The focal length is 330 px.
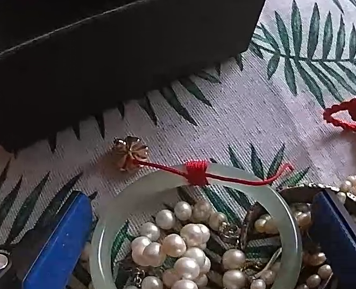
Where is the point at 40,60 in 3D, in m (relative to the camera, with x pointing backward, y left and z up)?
(-0.094, 0.043, 0.025)

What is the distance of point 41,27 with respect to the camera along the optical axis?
0.166m

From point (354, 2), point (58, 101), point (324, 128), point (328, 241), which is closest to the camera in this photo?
point (328, 241)

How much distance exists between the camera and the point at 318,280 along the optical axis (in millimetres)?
104

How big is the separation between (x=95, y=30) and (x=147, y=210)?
2.80 inches

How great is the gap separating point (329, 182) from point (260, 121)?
0.043 meters

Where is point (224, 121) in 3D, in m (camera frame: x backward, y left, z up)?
(-0.148, -0.021, 0.010)

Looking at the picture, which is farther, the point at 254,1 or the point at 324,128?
the point at 324,128

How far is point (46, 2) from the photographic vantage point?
0.174m

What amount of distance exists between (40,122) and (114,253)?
5.8 centimetres

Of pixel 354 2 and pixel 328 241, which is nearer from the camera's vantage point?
pixel 328 241

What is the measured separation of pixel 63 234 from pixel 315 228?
0.079 meters

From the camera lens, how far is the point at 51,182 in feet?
0.430

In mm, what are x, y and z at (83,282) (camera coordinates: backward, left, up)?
(-115, 36, -53)

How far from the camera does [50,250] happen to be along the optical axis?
0.081m

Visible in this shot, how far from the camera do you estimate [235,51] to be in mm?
156

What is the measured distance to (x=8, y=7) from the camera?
0.554ft

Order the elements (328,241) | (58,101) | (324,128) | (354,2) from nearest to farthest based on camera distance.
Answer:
(328,241) < (58,101) < (324,128) < (354,2)

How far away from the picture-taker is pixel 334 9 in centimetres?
18.7

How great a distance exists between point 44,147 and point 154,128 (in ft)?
0.162

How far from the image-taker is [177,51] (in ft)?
0.422

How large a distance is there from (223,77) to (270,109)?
0.091 ft

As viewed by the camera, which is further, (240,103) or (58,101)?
(240,103)
